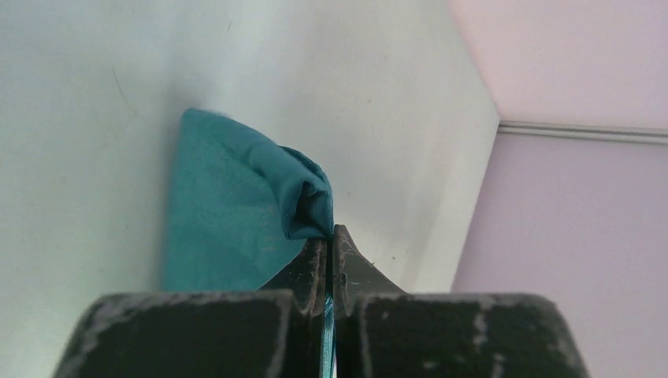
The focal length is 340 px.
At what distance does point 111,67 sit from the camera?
244 millimetres

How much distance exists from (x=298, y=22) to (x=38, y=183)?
275mm

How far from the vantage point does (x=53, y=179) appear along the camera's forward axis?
231 millimetres

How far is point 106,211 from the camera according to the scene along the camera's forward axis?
0.26 metres

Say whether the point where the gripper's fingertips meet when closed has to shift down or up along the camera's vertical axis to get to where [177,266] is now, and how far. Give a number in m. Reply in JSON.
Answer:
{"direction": "down", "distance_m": 0.049}

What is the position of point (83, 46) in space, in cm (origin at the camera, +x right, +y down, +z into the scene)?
(-17.3, -9.9, 23.0)

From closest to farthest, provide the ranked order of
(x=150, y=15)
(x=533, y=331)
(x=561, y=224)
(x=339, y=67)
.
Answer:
(x=533, y=331) < (x=150, y=15) < (x=339, y=67) < (x=561, y=224)

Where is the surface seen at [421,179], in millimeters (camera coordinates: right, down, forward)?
(167, -21, 655)

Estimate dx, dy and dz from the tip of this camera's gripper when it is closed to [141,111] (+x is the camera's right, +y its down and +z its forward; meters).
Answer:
(-0.151, -0.080, 0.115)

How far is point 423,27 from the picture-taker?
55.5 centimetres

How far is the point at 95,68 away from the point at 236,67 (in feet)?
0.38

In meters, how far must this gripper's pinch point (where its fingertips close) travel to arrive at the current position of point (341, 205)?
0.33

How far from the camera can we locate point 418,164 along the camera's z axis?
63.1cm

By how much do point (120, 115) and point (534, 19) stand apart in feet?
2.05

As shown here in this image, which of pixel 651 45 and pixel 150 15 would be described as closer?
pixel 150 15

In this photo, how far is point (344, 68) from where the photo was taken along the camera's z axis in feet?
1.41

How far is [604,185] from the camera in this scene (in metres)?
0.80

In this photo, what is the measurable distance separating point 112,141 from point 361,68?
12.35 inches

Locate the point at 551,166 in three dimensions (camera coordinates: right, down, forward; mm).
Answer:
(564, -63, 881)

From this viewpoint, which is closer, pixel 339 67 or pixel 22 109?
pixel 22 109

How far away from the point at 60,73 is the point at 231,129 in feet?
0.38

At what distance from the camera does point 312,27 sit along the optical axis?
37.8 centimetres

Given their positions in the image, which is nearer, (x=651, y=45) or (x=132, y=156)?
(x=132, y=156)

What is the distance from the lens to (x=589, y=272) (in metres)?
0.77

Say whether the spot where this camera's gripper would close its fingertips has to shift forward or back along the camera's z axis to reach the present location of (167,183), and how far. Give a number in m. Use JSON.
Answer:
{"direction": "forward", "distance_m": 0.141}

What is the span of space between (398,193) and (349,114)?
20.1 centimetres

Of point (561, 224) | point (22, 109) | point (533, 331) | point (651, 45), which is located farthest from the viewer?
point (561, 224)
